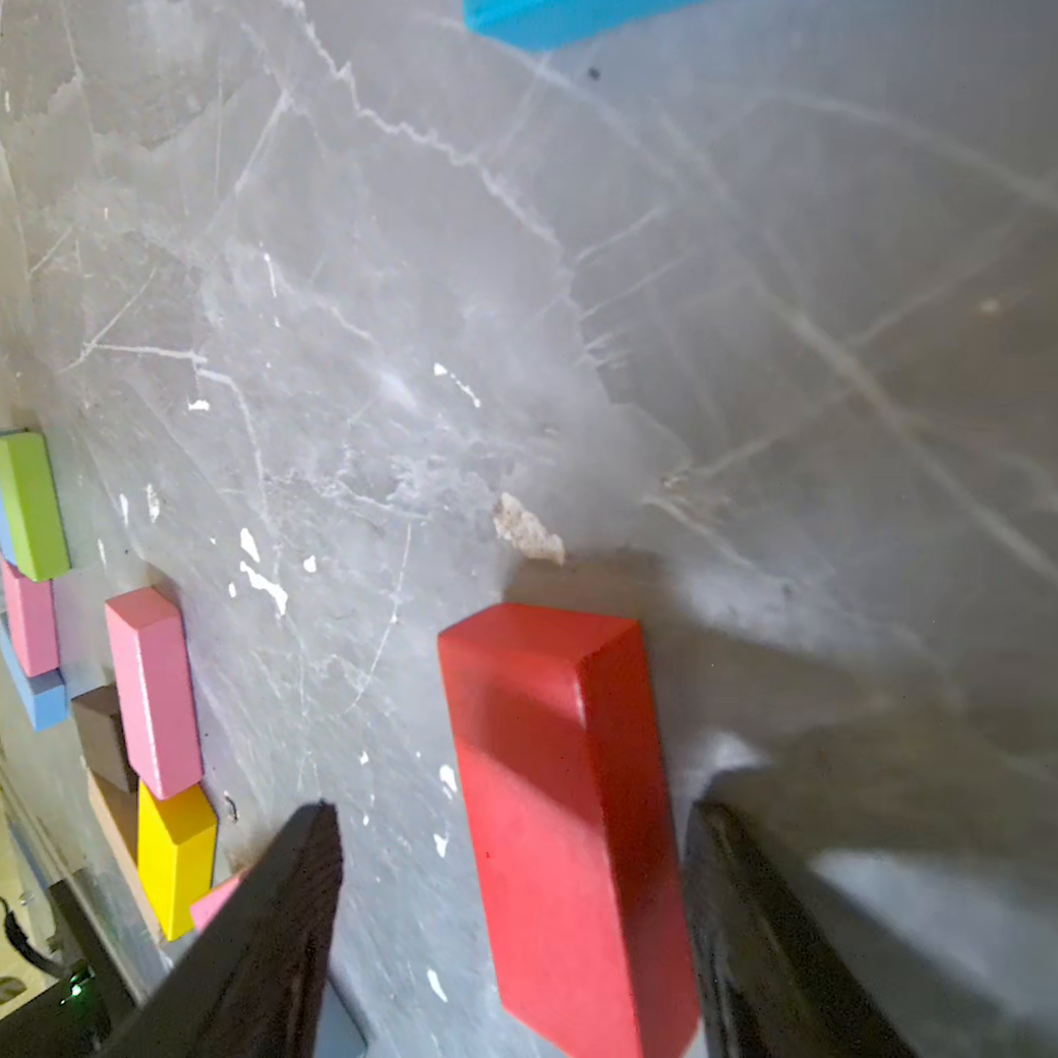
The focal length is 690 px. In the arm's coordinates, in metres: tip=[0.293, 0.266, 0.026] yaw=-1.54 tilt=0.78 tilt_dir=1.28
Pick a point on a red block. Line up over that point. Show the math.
Red block: pixel (548, 715)
Where the gripper would land: (528, 822)
Offset right in the picture ≈ 0.004 m
Offset up in the picture ≈ 0.018 m
Picture right, in the arm's axes = (cos(yaw), sin(yaw)) = (cos(-1.54), sin(-1.54)) = (0.031, -1.000)
Picture up, in the arm's axes = (-sin(yaw), cos(yaw)) = (1.000, 0.031)
Move = offset right × picture right + offset up × picture up = 0.004 × (0.031, -1.000) + 0.018 × (1.000, 0.031) = (0.018, -0.003) m
Goal = tip + move = (0.293, 0.266) + (0.018, -0.003) = (0.311, 0.263) m
Distance to move = √(0.018² + (-0.003)²) = 0.018 m
Lined up to begin with (within 0.02 m)? 0.018 < 0.02, so yes
